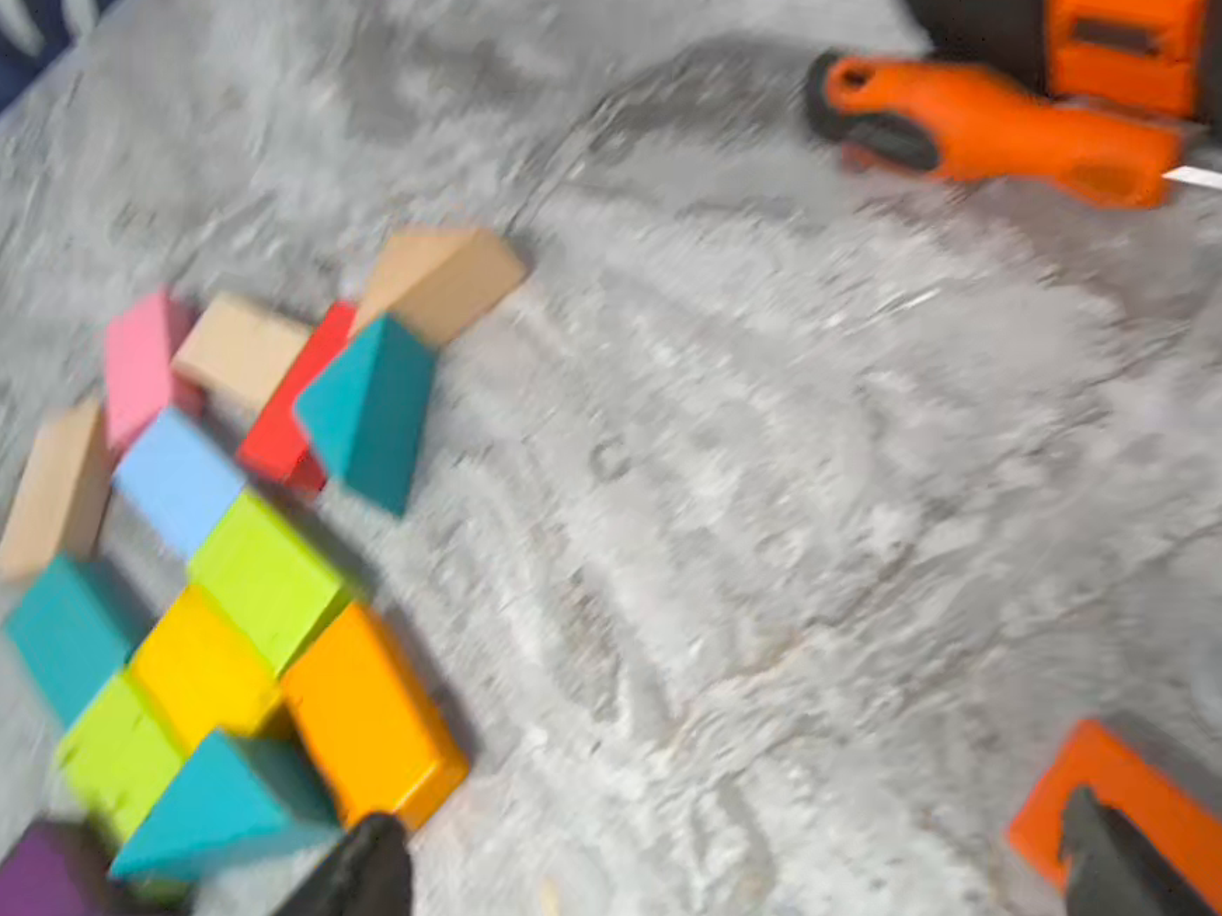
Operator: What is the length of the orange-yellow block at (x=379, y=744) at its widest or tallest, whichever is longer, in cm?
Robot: 5.9
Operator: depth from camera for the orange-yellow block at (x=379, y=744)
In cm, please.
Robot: 24.8
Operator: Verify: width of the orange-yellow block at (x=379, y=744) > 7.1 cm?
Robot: Nope.
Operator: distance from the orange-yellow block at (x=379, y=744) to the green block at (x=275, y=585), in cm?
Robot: 6.5
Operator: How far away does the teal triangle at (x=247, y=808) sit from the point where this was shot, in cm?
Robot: 23.6
